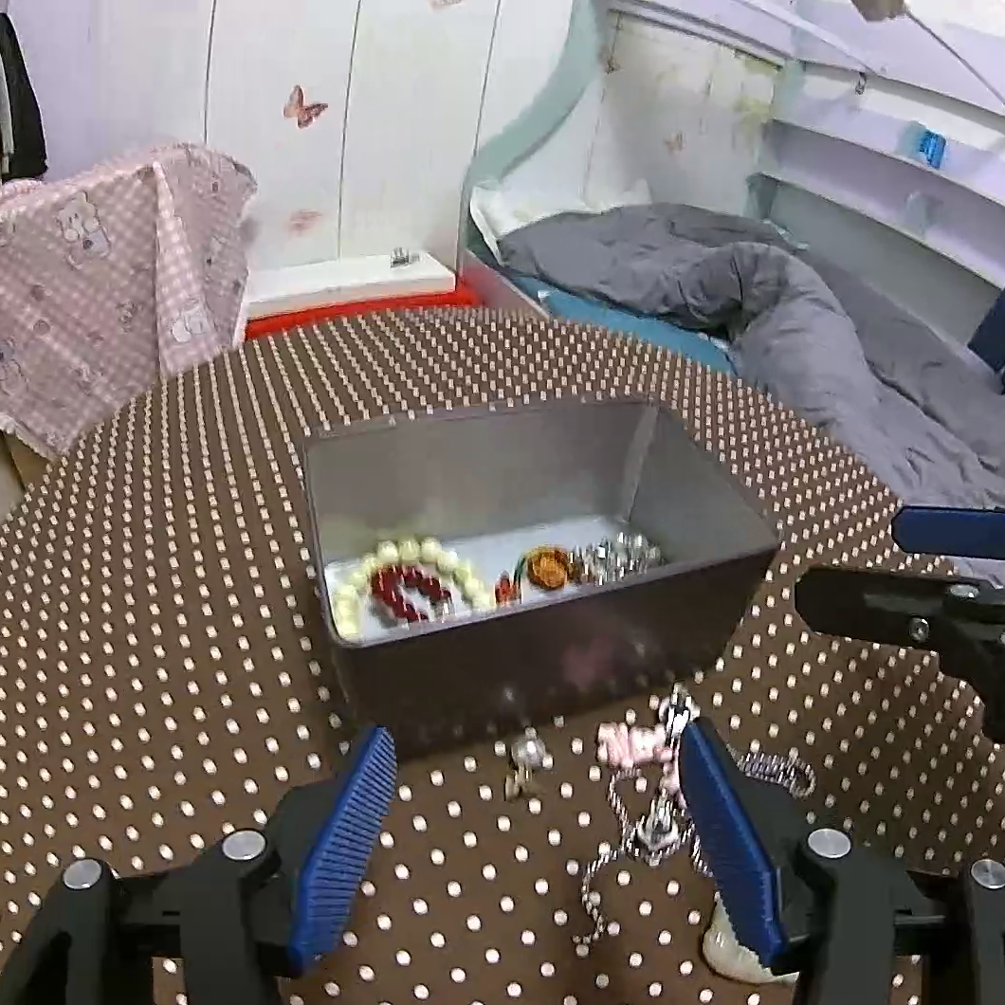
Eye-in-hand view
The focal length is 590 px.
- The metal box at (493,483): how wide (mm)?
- about 114 mm
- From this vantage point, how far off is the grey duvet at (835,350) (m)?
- about 0.825 m
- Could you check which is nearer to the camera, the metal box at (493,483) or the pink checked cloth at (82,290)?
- the metal box
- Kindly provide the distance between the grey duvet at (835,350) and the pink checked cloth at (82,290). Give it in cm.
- about 126.0 cm
